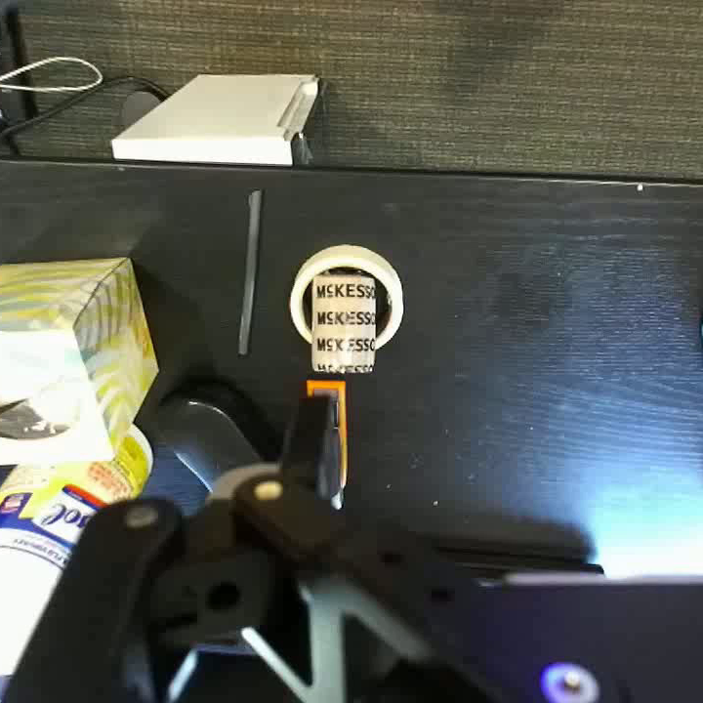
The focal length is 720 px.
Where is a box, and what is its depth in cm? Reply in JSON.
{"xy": [38, 348], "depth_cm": 49.6}
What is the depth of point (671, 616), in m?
0.090
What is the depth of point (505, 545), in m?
0.772
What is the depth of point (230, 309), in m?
0.630
